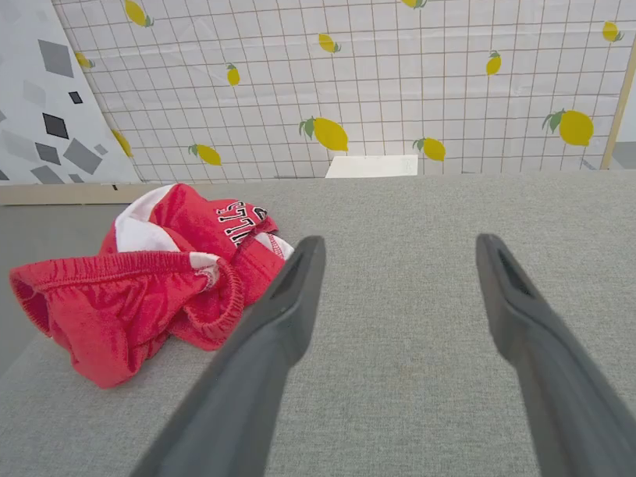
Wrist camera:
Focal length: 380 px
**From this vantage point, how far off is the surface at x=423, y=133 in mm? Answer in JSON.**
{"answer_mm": 898}

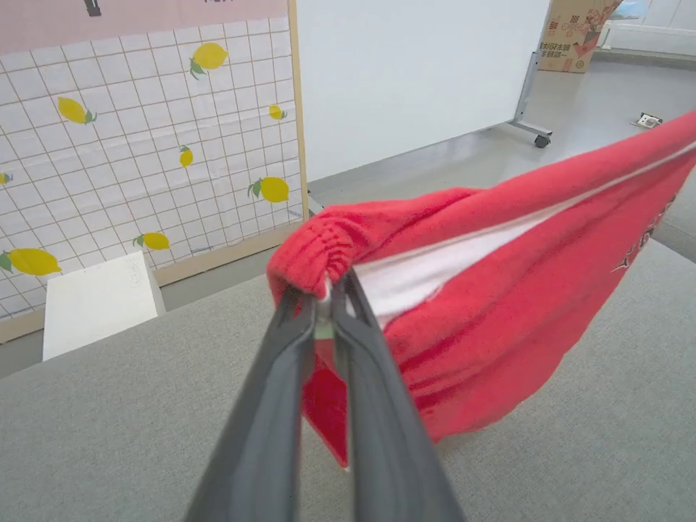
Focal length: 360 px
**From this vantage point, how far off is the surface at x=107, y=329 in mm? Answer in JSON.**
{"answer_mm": 676}

